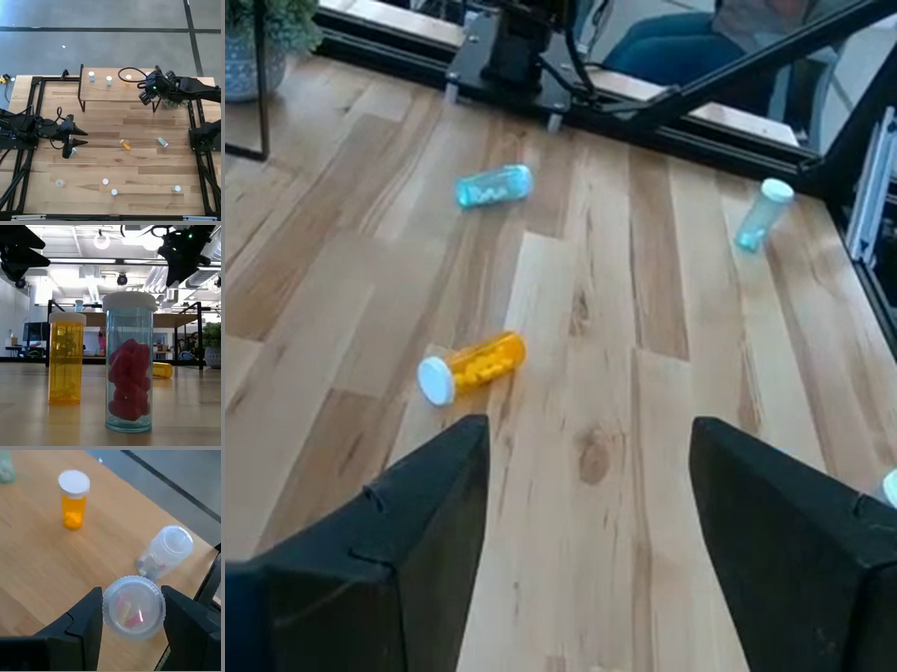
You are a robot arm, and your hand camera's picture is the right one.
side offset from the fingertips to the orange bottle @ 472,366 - left by 5.4 centimeters
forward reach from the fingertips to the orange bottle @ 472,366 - 22.9 centimeters
